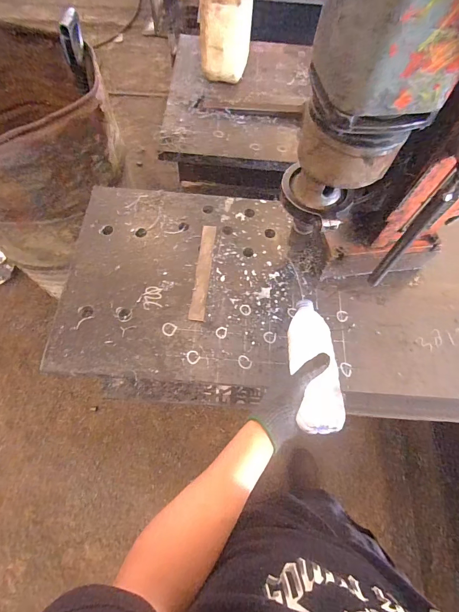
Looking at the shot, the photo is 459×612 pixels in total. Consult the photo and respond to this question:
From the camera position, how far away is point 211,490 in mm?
402

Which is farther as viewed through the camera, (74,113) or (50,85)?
(50,85)

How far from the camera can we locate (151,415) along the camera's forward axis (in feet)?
4.384

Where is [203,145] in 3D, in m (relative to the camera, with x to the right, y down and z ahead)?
(-0.069, -0.425, 0.874)

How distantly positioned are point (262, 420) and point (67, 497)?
1.148 meters

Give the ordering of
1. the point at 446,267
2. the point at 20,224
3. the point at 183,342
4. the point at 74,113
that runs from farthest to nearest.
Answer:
the point at 20,224 > the point at 74,113 > the point at 446,267 > the point at 183,342

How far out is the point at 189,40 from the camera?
1013 mm

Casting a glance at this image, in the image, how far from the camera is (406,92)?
1.147 ft

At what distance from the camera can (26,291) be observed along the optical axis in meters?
1.501

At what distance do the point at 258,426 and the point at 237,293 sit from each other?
30.6cm

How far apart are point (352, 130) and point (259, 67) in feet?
2.661

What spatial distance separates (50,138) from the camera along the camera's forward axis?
0.888 meters

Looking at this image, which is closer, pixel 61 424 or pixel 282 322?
pixel 282 322

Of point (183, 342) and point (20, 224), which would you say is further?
point (20, 224)

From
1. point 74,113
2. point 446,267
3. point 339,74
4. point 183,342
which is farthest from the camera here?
point 74,113

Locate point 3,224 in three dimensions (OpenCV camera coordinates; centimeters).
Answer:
(-73.0, -26.2, 107.1)

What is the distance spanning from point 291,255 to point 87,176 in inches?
27.16

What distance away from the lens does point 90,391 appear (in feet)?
4.502

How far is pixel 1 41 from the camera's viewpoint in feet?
3.607

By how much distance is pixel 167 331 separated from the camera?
25.70 inches

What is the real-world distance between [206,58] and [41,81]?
703 mm

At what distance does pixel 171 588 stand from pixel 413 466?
127.3 cm

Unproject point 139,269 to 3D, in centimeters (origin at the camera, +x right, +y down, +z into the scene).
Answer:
(-19.6, -7.9, 72.5)
